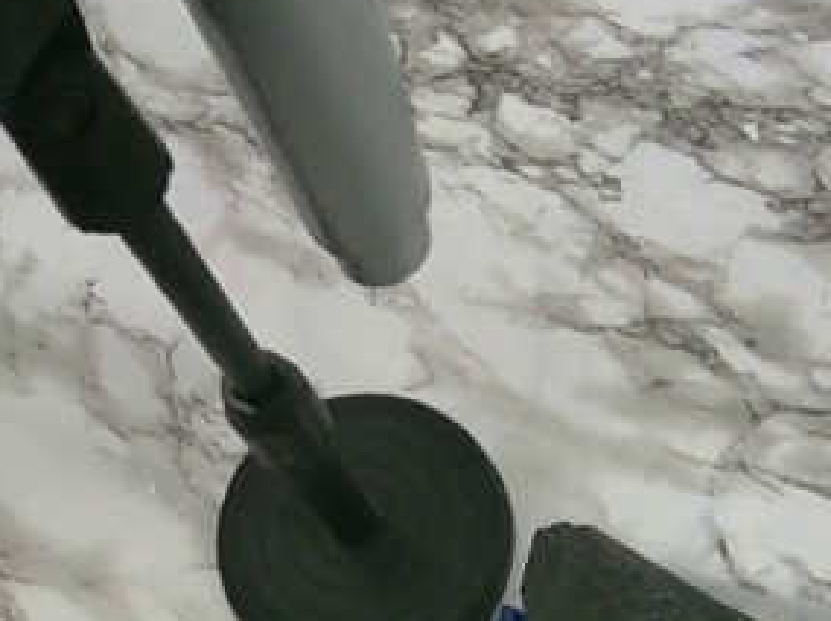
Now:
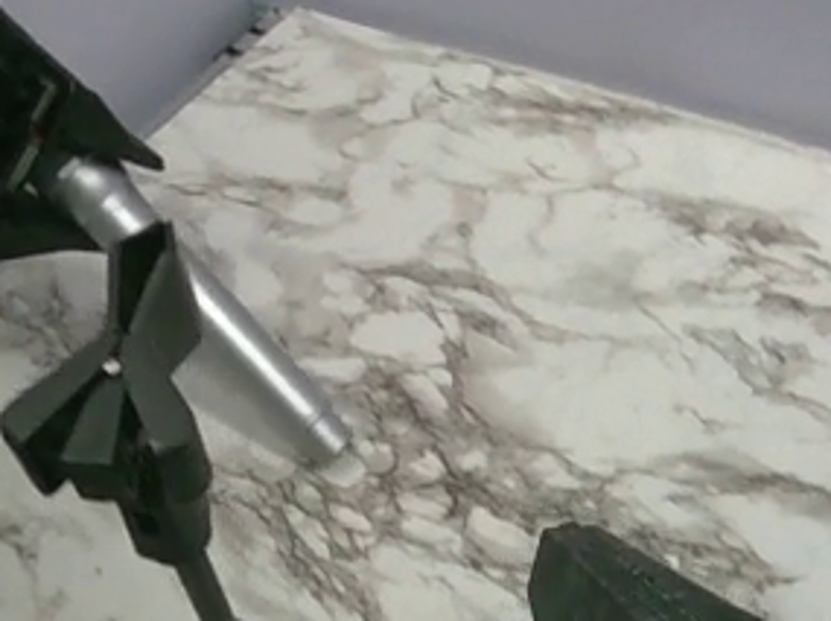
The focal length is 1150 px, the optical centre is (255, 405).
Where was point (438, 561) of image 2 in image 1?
[463, 165]
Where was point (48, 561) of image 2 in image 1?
[10, 222]
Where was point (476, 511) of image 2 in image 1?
[506, 100]
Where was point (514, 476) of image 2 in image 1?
[550, 52]
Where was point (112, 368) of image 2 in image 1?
moved
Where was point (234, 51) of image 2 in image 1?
out of view
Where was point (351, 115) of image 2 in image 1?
out of view
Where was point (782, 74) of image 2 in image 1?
out of view
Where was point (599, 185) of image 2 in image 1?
out of view
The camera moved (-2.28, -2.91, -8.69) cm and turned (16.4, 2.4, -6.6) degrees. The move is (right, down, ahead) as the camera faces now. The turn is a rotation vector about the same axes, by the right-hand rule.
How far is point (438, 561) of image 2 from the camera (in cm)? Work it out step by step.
Same point in image 1: (463, 165)
Lens distortion: small
Without the rotation = (463, 165) rotated by (-16.4, -2.4, 6.6) degrees = (417, 520)
Shift in y = 520 - 561 = -41 px
Pixels from centre = 520 - 405 = 115 px
Depth = (focal length * move down - pixels from centre * move ahead) / shift = (1150 * (-2.91) - 115 * (-8.69)) / (-41) = (-3346.5 - (-999.35)) / (-41) = -2347.15 / (-41) = 57.2 cm
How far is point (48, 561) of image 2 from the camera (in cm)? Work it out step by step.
Same point in image 1: (10, 222)
Lens distortion: small
Without the rotation = (10, 222) rotated by (-16.4, -2.4, 6.6) degrees = (-35, 523)
Shift in x = -35 - 48 = -83 px
Pixels from centre = -35 - 255 = -290 px
Depth = (focal length * move right - pixels from centre * move ahead) / shift = (1150 * (-2.28) - (-290) * (-8.69)) / (-83) = (-2622 - 2520.1) / (-83) = -5142.1 / (-83) = 62.0 cm
